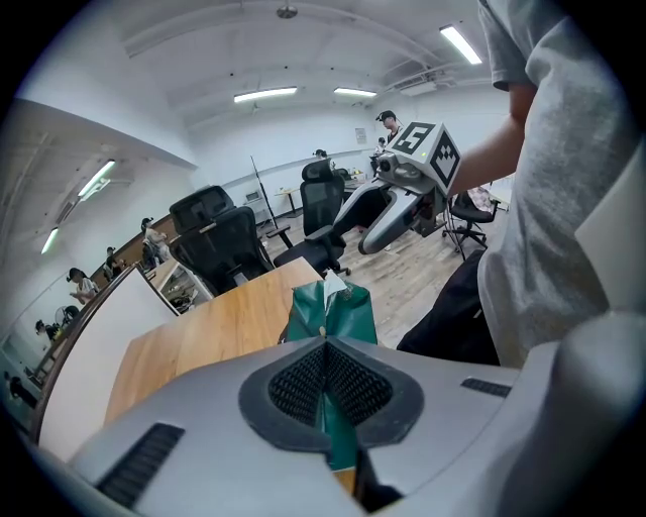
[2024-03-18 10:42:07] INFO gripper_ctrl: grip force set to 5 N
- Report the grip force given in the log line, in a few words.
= 5 N
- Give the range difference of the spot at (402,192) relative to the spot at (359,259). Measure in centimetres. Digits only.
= -168.2
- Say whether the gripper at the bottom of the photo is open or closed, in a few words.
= Mostly closed
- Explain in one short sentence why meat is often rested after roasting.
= Resting lets the juices settle back into the meat so that fewer run out when it is cut.
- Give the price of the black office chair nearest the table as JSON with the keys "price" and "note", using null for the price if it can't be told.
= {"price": null, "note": "The price of the chair can't be told from the photo."}
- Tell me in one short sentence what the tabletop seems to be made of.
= The tabletop seems to be made of wood.
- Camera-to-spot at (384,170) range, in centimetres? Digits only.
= 19.5
